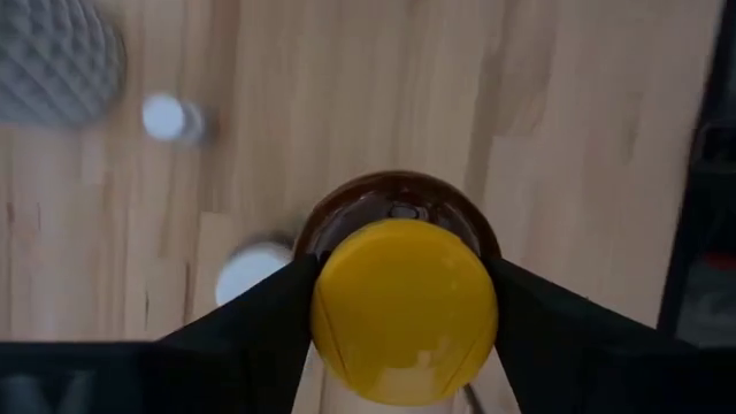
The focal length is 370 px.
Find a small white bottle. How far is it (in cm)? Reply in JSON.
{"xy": [175, 121], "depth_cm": 28.9}
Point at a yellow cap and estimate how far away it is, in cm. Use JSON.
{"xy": [405, 312], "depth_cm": 8.8}
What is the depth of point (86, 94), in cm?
31.5
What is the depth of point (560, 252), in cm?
37.3
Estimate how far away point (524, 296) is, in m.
0.081
